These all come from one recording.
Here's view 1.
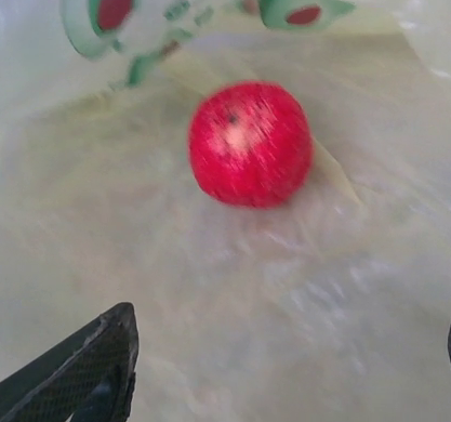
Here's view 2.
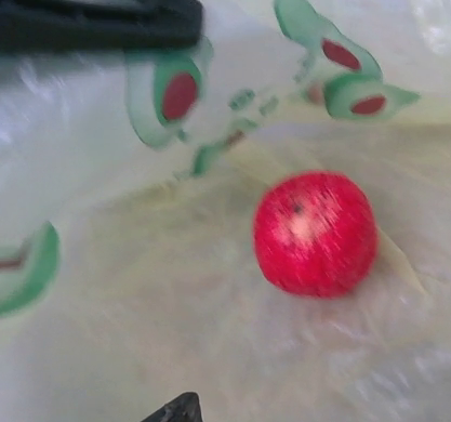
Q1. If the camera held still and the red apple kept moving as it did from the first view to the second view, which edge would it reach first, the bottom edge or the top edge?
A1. The bottom edge

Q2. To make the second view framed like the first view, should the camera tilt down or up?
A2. Down

